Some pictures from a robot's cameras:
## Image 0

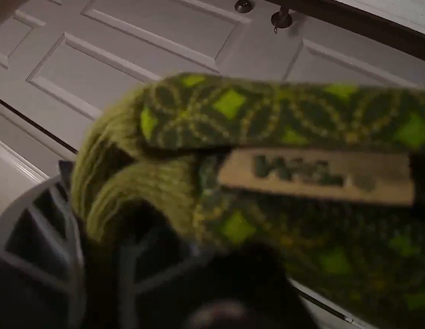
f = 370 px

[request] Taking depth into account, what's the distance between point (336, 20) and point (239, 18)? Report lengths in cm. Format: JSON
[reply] {"answer_cm": 33}
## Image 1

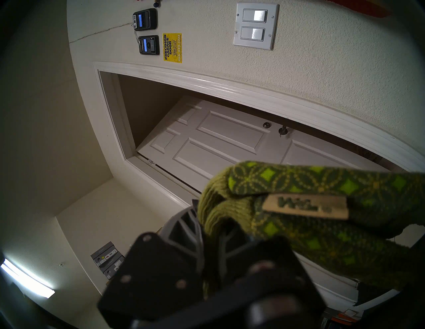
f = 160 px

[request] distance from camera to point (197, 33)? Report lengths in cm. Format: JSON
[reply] {"answer_cm": 46}
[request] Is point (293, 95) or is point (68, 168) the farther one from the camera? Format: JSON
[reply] {"answer": "point (68, 168)"}
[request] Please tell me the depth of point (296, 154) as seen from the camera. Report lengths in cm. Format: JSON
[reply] {"answer_cm": 116}
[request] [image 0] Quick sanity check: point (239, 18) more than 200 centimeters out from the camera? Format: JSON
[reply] {"answer": false}
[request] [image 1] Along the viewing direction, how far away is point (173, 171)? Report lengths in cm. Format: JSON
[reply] {"answer_cm": 131}
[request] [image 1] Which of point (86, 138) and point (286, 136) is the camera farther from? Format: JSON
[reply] {"answer": "point (86, 138)"}
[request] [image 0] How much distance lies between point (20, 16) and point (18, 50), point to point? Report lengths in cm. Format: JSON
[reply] {"answer_cm": 17}
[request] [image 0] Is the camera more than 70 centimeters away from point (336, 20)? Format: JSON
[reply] {"answer": true}
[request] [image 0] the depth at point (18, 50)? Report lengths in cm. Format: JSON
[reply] {"answer_cm": 123}
